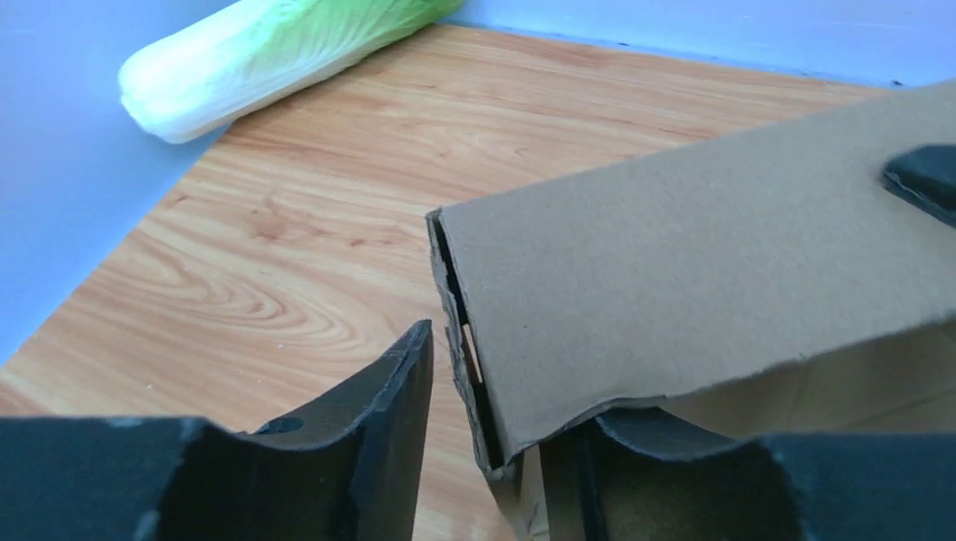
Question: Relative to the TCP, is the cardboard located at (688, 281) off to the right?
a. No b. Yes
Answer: b

